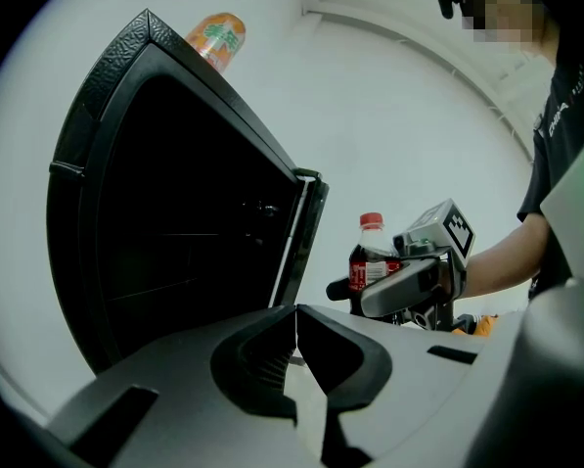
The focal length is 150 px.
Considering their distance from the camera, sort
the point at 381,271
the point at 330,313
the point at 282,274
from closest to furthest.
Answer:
the point at 330,313 → the point at 381,271 → the point at 282,274

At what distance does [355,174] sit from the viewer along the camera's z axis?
0.592 meters

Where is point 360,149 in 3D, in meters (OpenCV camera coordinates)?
(0.310, -0.387, 0.576)

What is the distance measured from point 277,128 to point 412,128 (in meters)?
0.690

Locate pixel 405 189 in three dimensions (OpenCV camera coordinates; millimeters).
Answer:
(516, -201, 552)

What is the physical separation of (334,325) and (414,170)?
795 mm

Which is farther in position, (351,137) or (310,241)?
(351,137)

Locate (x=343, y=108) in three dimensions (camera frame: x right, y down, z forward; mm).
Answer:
(252, -625, 569)

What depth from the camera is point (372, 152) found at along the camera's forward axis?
567 mm

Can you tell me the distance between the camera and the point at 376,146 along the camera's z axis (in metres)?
0.560

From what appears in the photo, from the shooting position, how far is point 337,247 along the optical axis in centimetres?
63.4

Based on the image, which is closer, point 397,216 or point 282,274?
point 282,274

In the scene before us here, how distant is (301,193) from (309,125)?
50.5 centimetres

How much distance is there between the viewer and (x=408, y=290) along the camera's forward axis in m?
0.099

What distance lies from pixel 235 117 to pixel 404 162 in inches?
29.40

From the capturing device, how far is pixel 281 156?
0.230m

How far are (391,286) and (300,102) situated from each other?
882mm

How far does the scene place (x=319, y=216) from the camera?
365 mm

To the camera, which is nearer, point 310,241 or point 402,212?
point 310,241

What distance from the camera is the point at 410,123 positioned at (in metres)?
0.508

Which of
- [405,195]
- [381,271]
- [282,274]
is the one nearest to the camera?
[381,271]

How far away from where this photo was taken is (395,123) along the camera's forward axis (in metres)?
0.526

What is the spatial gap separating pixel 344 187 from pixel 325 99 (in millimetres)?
489
